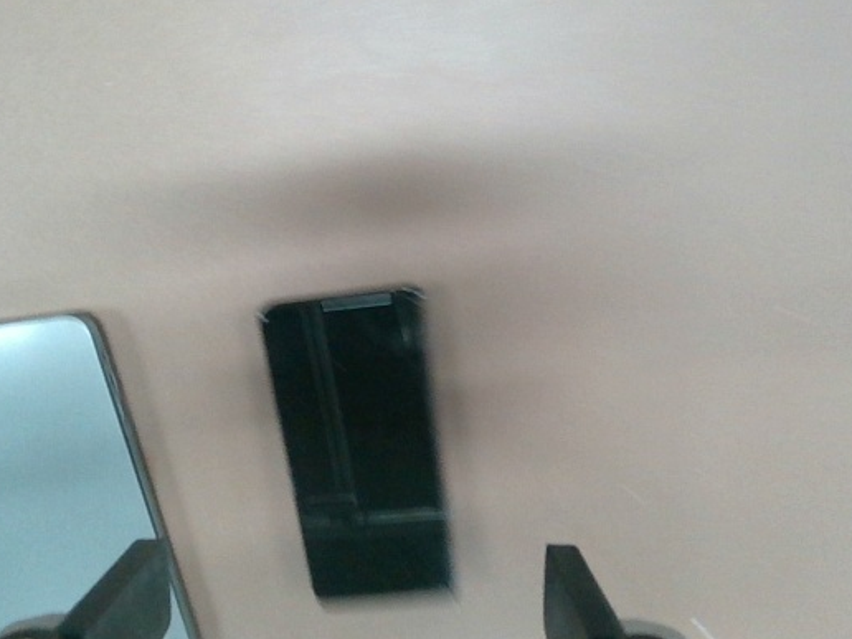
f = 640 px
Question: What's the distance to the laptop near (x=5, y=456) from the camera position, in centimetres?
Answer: 29.8 cm

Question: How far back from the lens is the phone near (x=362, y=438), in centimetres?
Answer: 29.8 cm

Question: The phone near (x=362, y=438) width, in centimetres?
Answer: 6.9 cm

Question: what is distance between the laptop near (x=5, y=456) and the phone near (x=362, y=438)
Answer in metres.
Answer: 0.168 m

